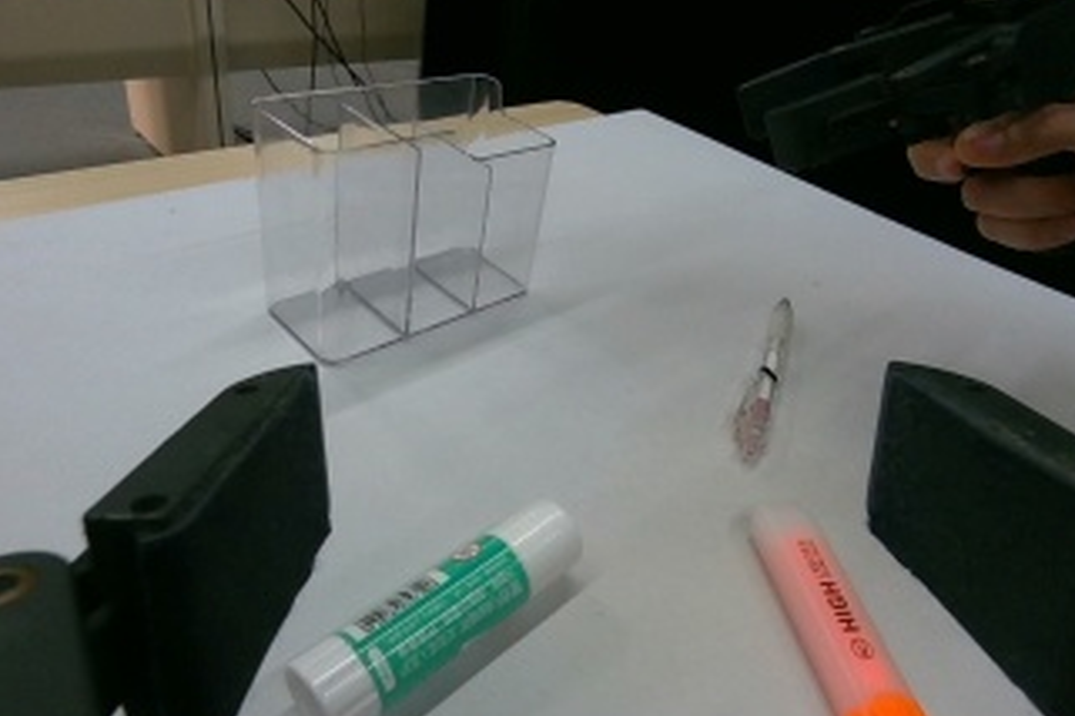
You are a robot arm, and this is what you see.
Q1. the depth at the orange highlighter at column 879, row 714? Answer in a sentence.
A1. The orange highlighter at column 879, row 714 appears at a camera distance of 0.213 meters.

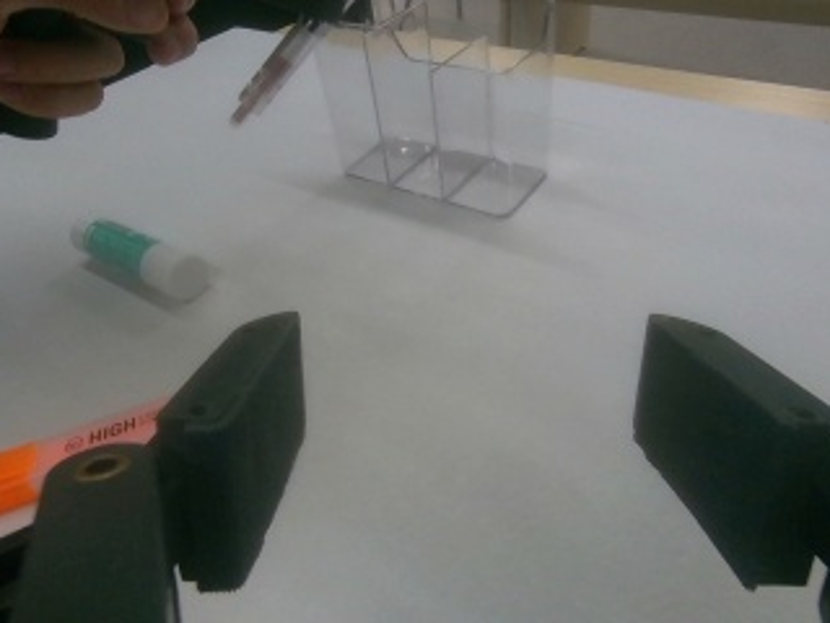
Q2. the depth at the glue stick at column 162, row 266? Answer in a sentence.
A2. The glue stick at column 162, row 266 appears at a camera distance of 0.294 meters.

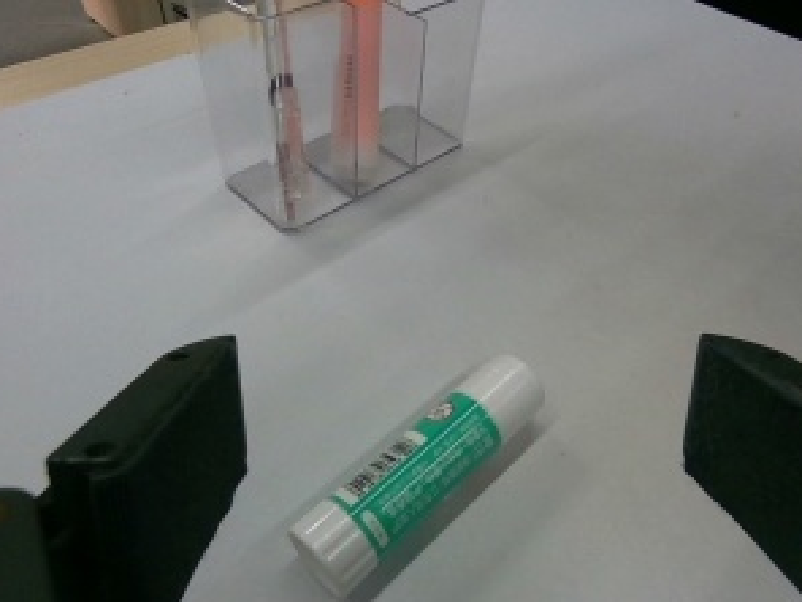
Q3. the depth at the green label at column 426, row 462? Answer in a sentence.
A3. The green label at column 426, row 462 appears at a camera distance of 0.183 meters.

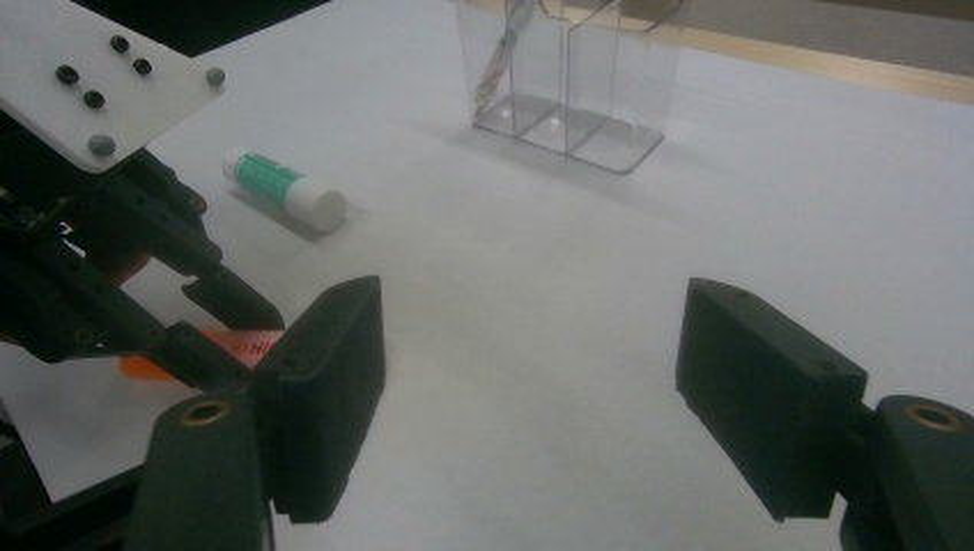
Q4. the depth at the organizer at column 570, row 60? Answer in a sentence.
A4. The organizer at column 570, row 60 appears at a camera distance of 0.279 meters.

